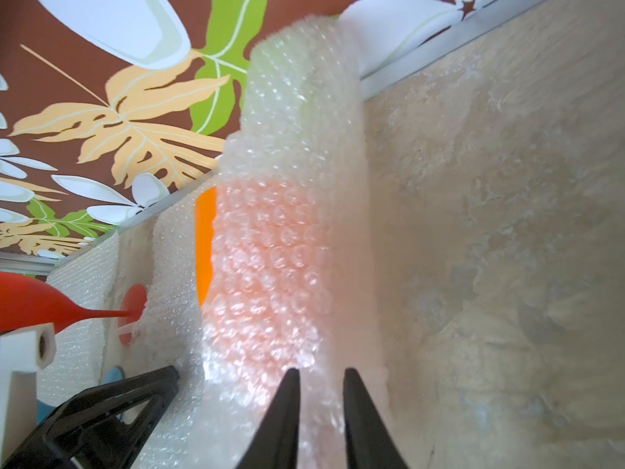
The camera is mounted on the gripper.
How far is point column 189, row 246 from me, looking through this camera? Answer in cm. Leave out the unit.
31.5
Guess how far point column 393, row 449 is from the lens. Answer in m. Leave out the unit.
0.061
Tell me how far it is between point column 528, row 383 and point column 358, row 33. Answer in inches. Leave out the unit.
9.3
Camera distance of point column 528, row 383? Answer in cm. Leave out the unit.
11.8
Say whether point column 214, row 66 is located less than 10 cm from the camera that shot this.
Nope
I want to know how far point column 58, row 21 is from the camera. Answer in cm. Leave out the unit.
19.3
